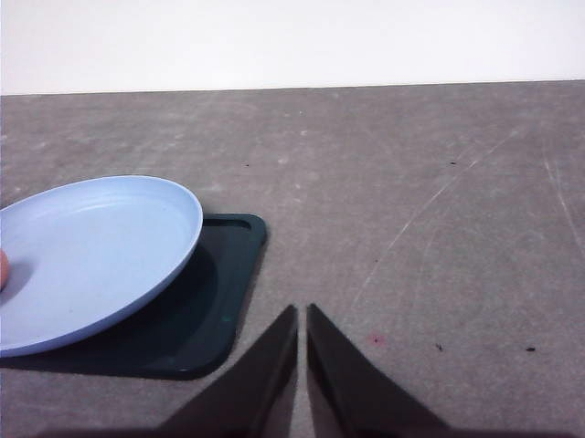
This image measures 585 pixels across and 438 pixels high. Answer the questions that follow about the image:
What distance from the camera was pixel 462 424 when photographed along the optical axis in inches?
8.29

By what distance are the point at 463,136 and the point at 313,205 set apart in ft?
0.765

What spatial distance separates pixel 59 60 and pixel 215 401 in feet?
2.630

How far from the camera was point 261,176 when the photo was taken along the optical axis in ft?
1.458

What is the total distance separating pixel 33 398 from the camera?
23.5 cm

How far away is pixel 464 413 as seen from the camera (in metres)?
0.215

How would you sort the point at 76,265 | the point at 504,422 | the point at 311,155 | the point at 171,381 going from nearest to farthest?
the point at 504,422 → the point at 171,381 → the point at 76,265 → the point at 311,155

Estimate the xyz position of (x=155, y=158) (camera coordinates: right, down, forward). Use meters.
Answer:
(-0.172, -0.071, 0.494)

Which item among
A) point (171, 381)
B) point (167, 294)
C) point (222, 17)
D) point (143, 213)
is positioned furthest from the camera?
point (222, 17)

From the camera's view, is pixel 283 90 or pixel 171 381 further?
pixel 283 90

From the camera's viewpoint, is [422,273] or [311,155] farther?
[311,155]

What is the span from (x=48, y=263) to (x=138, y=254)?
69mm

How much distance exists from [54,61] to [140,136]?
0.977 ft

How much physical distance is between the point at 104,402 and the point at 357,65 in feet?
1.947

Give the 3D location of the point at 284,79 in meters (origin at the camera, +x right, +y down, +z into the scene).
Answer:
(-0.026, -0.231, 0.690)

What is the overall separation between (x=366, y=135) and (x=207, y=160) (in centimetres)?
19.8

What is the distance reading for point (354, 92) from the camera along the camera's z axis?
66.4 centimetres

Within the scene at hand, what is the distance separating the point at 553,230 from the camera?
1.112ft

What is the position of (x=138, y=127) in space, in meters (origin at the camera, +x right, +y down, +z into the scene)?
(-0.227, -0.128, 0.582)

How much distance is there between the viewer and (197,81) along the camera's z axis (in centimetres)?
70.5

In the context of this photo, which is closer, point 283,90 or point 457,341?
point 457,341

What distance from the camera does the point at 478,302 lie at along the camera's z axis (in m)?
0.278

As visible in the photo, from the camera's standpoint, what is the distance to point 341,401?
0.073 meters
